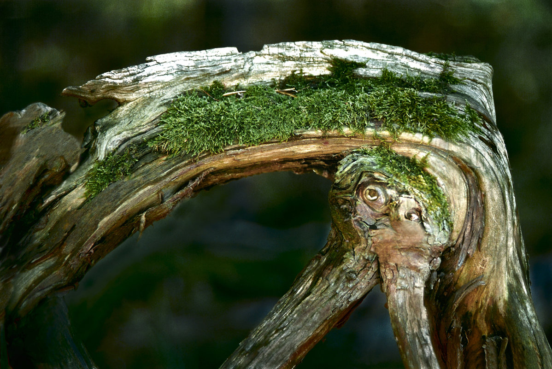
The true length of the moss clump on bark located at column 298, row 112, not its pixel size, is 0.31 metres.
The range from the camera to the moss clump on bark located at column 298, row 112 is 0.35 metres.
